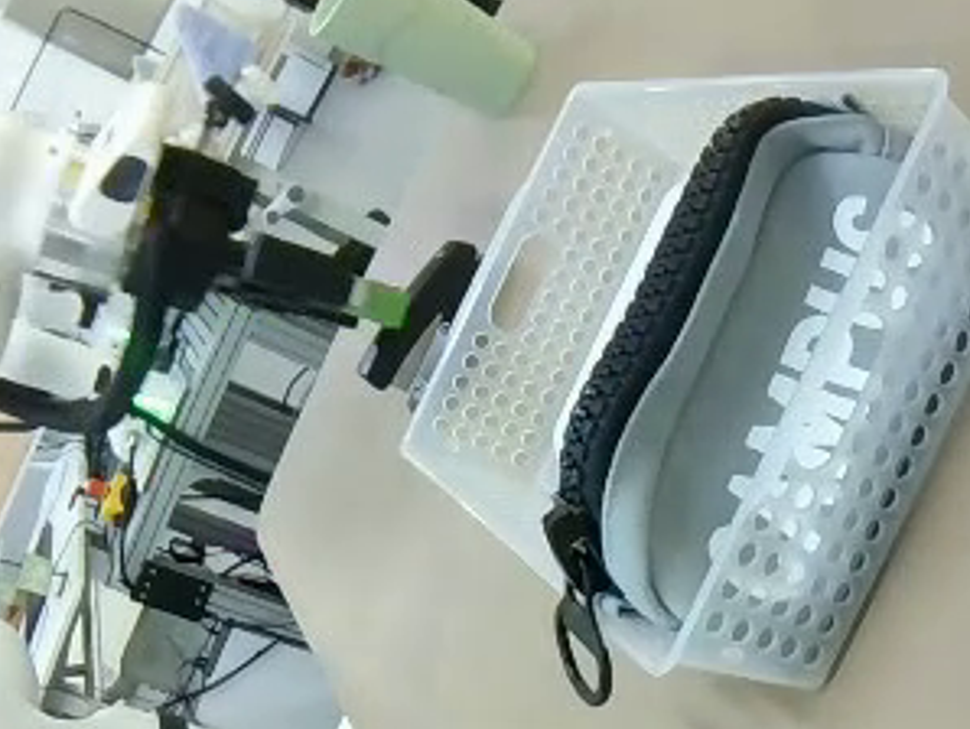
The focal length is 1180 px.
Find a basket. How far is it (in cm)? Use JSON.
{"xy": [916, 284], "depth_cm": 37.3}
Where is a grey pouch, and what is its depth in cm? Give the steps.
Position in the image: (668, 401)
Opposite edges: (560, 660), (819, 105)
Apparent size = √((819 - 560)² + (660 - 105)²) = 612 px
Actual size ≈ 21.8 cm
Distance = focal length × actual size / apparent size = 1180 × 21.8 / 612 = 42.0 cm
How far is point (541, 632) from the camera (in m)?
0.571
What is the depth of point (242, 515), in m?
2.202
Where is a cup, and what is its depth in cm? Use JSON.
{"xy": [388, 11], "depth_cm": 79.6}
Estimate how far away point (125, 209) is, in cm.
60.9
